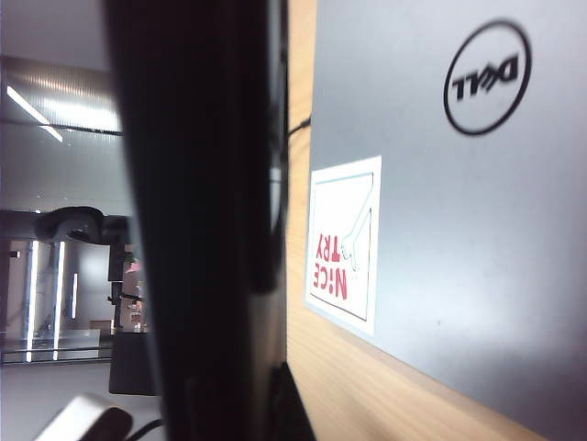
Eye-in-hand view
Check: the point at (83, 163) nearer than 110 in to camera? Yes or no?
no

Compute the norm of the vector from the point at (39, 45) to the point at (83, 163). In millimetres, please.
approximately 1213 mm

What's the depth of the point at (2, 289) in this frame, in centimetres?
approximately 450.4 cm

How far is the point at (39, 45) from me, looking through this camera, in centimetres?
approximately 409.3 cm

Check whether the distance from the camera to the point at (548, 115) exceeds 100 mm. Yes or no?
yes

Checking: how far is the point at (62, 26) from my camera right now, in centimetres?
approximately 398.4 cm

